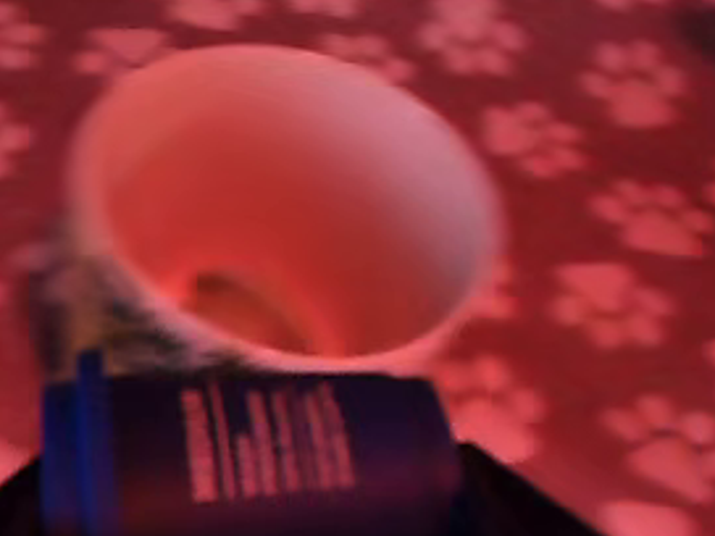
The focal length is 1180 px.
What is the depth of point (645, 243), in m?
0.345
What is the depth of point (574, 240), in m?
0.341
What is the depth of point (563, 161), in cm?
36.1
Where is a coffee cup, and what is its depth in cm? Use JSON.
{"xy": [282, 206], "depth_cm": 27.4}
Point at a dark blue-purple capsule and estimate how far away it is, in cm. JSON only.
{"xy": [251, 508], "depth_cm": 11.0}
